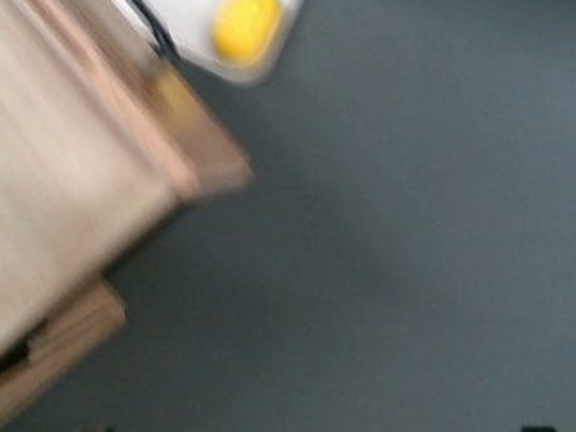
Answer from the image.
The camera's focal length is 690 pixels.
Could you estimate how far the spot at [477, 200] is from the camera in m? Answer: Maybe 0.673 meters.
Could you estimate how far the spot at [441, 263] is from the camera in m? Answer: Maybe 0.690 meters.
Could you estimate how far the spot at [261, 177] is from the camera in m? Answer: Maybe 0.704 meters.
